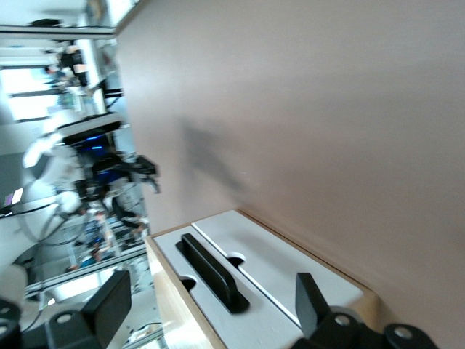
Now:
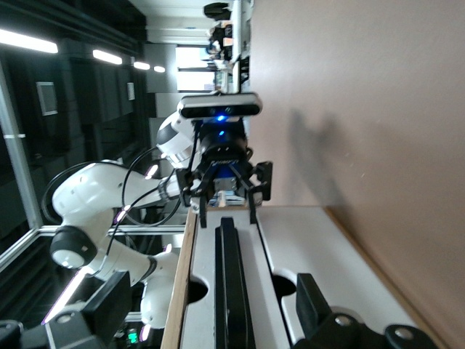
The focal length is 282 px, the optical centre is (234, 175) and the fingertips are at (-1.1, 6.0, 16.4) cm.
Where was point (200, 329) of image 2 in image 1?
[205, 298]
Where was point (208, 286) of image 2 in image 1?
[194, 278]
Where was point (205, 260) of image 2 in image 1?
[182, 265]
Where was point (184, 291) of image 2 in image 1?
[182, 285]
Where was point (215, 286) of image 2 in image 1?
[200, 275]
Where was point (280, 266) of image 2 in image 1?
[229, 251]
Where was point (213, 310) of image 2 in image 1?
[207, 287]
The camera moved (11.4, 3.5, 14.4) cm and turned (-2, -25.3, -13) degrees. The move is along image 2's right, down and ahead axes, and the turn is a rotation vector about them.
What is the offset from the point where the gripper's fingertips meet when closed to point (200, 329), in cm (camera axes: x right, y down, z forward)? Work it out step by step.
Same point in image 1: (205, 298)
Lens distortion: small
Corrected for the turn = (205, 298) rotated by (2, 25.3, 13) degrees = (304, 295)
Disparity in x = 304 - 200 = 104 px
Pixels from centre = 304 - 234 = 70 px
Depth = (focal length * move right - pixels from centre * move ahead) / disparity = (282 * 11.4 - 70 * 14.4) / 104 = (3214.8 - 1008) / 104 = 2206.8 / 104 = 21.2 cm
Right of the camera = (x - centre x) * depth / focal length = (200 - 234) * 21.2 / 282 = -2.6 cm
Down from the camera = (y - centre y) * depth / focal length = (329 - 175) * 21.2 / 282 = 11.6 cm
From the fingertips = (right, down, depth) - fingertips = (-2.6, 11.6, 21.2) - (-1.1, 6.0, 16.4) = (-1.5, 5.6, 4.8) cm
Between the fingers? no
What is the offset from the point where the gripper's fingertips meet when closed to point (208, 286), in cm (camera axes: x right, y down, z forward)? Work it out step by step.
Same point in image 1: (194, 278)
Lens distortion: small
Corrected for the turn = (194, 278) rotated by (2, 25.3, 13) degrees = (298, 271)
Disparity in x = 298 - 208 = 90 px
Pixels from centre = 298 - 234 = 64 px
Depth = (focal length * move right - pixels from centre * move ahead) / disparity = (282 * 11.4 - 64 * 14.4) / 90 = (3214.8 - 921.6) / 90 = 2293.2 / 90 = 25.5 cm
Right of the camera = (x - centre x) * depth / focal length = (208 - 234) * 25.5 / 282 = -2.4 cm
Down from the camera = (y - centre y) * depth / focal length = (286 - 175) * 25.5 / 282 = 10.0 cm
From the fingertips = (right, down, depth) - fingertips = (-2.4, 10.0, 25.5) - (-1.1, 6.0, 16.4) = (-1.3, 4.0, 9.1) cm
Between the fingers? no
